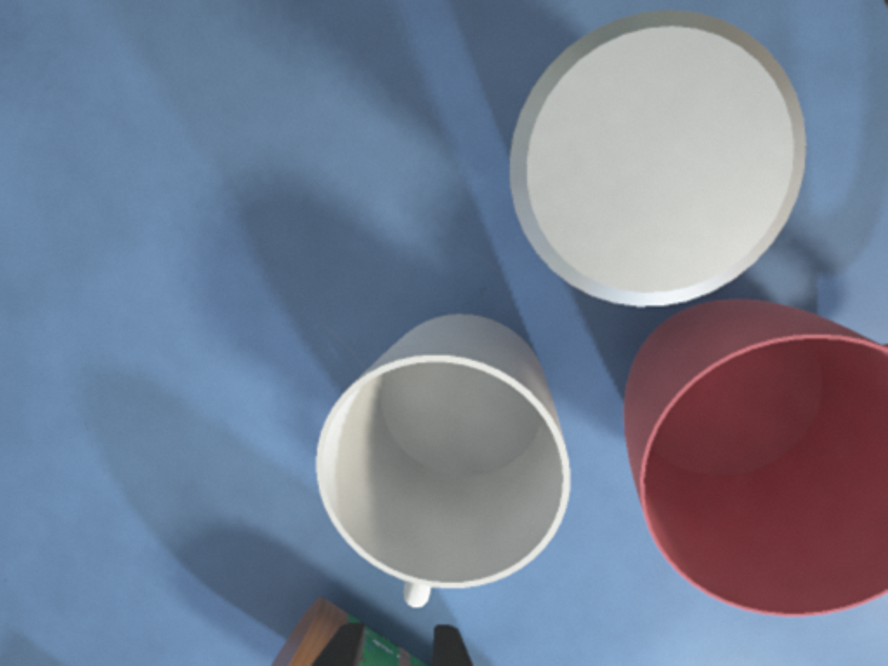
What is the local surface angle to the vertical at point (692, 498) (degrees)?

9

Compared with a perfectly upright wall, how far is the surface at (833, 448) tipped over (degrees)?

9

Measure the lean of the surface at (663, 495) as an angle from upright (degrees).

6

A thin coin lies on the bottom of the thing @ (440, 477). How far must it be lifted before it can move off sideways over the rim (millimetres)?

72

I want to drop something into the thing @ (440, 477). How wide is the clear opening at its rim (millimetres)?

82

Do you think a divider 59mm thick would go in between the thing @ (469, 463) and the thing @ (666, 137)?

no

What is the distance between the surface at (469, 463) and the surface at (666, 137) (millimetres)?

188

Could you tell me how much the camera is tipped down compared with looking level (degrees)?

73

